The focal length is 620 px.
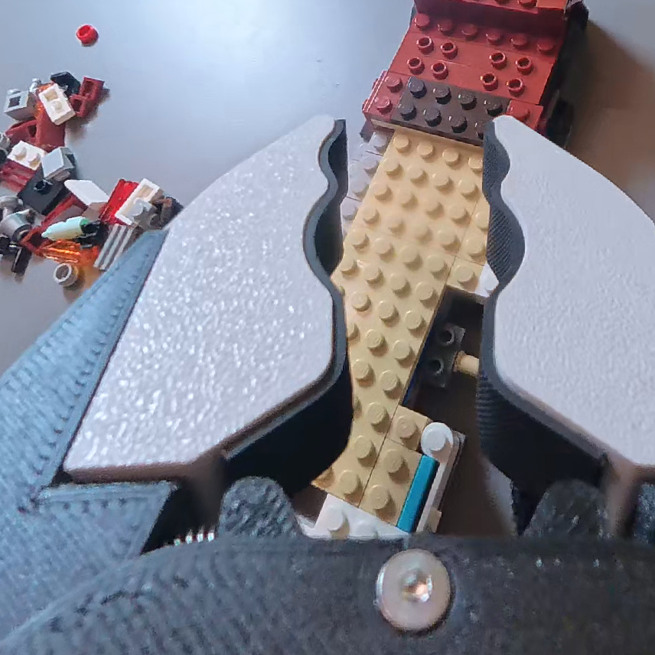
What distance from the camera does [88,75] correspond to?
0.829 feet

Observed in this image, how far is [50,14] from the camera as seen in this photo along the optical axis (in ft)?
0.886

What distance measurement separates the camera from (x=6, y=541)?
0.223 feet

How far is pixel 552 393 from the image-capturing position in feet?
0.235

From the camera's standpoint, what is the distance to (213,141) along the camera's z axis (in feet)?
0.735

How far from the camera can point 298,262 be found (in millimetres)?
90

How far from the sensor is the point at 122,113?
9.48 inches

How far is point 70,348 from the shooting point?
0.274 ft

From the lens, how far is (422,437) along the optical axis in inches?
6.20

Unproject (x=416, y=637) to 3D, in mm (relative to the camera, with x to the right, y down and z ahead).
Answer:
(8, 22, 55)

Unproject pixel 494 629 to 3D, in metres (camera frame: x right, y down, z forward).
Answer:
(0.014, 0.022, 0.054)
